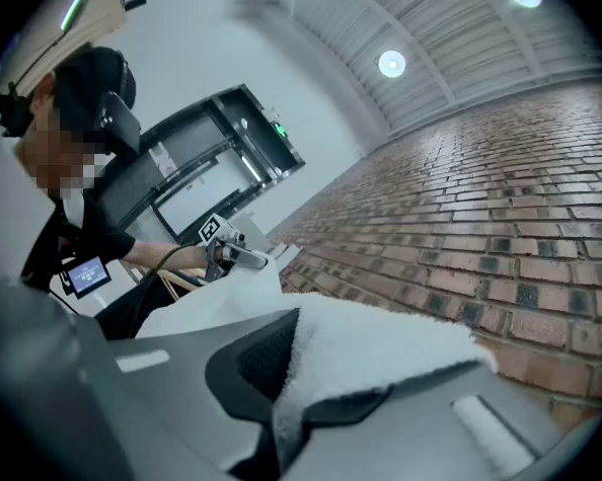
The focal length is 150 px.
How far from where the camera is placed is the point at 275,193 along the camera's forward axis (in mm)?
2172

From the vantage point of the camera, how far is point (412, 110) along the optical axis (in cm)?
196.8

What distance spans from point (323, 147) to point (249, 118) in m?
1.303

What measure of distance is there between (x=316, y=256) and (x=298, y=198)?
173.4cm

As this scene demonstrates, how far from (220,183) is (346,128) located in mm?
3193

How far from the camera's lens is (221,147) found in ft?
6.483

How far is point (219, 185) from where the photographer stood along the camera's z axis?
11.629 feet

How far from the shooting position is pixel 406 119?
218.3 cm

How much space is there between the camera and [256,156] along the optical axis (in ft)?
6.622

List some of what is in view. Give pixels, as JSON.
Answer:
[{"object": "cloth", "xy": [377, 350]}]

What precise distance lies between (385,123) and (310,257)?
3680mm

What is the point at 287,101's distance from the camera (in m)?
2.061

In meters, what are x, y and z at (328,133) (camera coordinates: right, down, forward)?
(0.486, -1.930, 2.380)

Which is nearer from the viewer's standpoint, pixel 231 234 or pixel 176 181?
pixel 231 234

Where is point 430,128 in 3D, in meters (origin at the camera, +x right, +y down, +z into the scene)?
(1.820, -1.597, 1.448)

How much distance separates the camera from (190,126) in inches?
67.70

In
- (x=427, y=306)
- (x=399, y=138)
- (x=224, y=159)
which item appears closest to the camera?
(x=427, y=306)

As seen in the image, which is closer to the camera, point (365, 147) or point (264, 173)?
point (264, 173)
